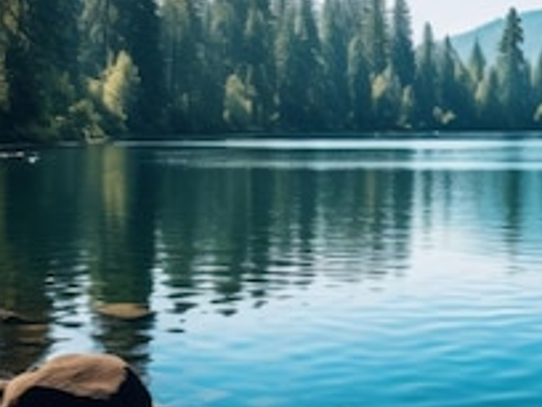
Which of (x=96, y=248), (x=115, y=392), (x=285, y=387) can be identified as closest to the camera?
(x=115, y=392)

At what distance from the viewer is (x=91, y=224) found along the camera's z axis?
2239cm

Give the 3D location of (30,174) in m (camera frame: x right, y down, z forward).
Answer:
(-8.61, -1.06, 37.23)

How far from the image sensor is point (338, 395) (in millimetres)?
9757

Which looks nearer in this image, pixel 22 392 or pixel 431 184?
pixel 22 392

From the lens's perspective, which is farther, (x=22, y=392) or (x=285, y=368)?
(x=285, y=368)

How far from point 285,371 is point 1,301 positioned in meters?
4.89

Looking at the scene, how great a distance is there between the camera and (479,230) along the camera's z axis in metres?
22.3

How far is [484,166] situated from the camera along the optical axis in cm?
4847

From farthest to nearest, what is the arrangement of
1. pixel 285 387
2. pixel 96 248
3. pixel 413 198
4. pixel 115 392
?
1. pixel 413 198
2. pixel 96 248
3. pixel 285 387
4. pixel 115 392

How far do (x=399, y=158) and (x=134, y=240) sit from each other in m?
38.8

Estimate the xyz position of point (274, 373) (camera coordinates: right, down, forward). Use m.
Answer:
(0.03, 1.67, 10.48)

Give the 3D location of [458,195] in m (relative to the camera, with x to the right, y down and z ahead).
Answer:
(5.54, -0.26, 31.22)

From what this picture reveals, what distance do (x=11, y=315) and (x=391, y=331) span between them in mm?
4559

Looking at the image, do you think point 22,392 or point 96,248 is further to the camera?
point 96,248

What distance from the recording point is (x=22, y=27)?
51.5 metres

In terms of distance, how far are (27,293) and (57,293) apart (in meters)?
0.40

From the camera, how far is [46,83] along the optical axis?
62.9 metres

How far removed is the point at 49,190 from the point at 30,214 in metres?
6.79

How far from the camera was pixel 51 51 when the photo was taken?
69.1 meters

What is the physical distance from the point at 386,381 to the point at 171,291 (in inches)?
209

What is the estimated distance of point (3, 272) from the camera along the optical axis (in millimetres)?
15978

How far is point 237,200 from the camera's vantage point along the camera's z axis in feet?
94.7
